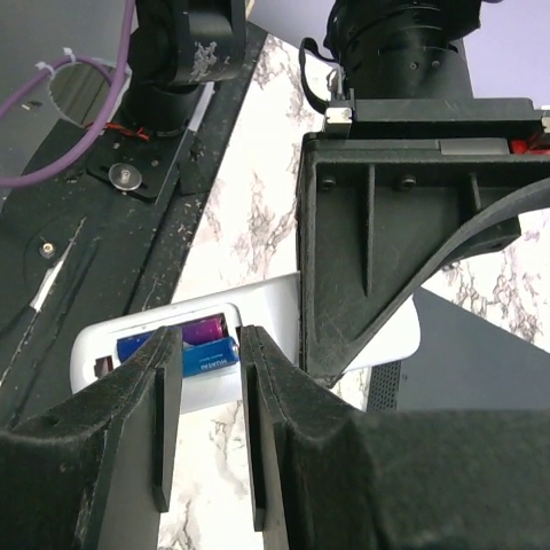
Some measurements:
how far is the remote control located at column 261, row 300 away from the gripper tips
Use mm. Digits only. 38
